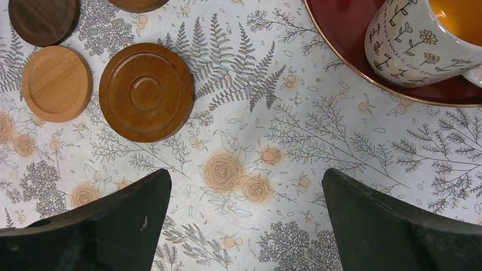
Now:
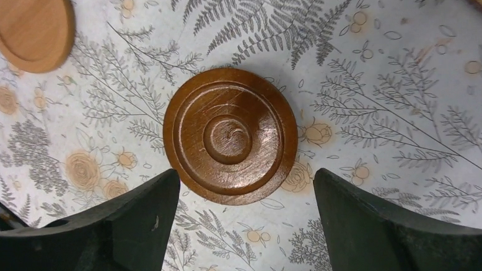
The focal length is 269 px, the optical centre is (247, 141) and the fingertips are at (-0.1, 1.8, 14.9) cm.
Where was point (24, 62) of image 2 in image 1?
[47, 114]
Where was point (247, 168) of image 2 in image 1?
[222, 187]
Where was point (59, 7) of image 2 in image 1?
[83, 75]
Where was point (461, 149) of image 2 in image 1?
[366, 160]
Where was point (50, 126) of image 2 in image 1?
[61, 164]
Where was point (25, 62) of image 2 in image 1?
[48, 114]
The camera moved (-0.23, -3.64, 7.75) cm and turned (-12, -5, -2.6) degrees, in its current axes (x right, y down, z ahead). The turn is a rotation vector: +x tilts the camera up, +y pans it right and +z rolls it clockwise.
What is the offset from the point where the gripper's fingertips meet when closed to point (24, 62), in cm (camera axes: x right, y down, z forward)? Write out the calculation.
In image 1: (47, 114)
Lens distortion: small
With the camera's turn undone = (47, 114) rotated by (12, 5, 2.6) degrees = (76, 50)
Parallax in x = 76 - 24 = 52 px
Pixels from centre = 76 - 247 = -171 px
Depth = (focal length * move right - pixels from centre * move ahead) / parallax = (269 * (-0.23) - (-171) * 7.75) / 52 = (-61.87 - (-1325.25)) / 52 = 1263.38 / 52 = 24.3 cm
Right of the camera ≈ -20.5 cm
Down from the camera ≈ -7.3 cm
Offset = (right, down, depth) - fingertips = (-20.5, -7.3, 24.3) - (-0.1, 1.8, 14.9) = (-20.4, -9.1, 9.4) cm
Between the fingers? no
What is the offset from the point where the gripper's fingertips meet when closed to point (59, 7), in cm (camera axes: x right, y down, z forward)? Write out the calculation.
In image 1: (83, 75)
Lens distortion: small
With the camera's turn undone = (83, 75) rotated by (12, 5, 2.6) degrees = (107, 9)
Parallax in x = 107 - 59 = 48 px
Pixels from centre = 107 - 247 = -140 px
Depth = (focal length * move right - pixels from centre * move ahead) / parallax = (269 * (-0.23) - (-140) * 7.75) / 48 = (-61.87 - (-1085)) / 48 = 1023.13 / 48 = 21.3 cm
Right of the camera ≈ -15.2 cm
Down from the camera ≈ -10.8 cm
Offset = (right, down, depth) - fingertips = (-15.2, -10.8, 21.3) - (-0.1, 1.8, 14.9) = (-15.1, -12.6, 6.4) cm
Between the fingers? no
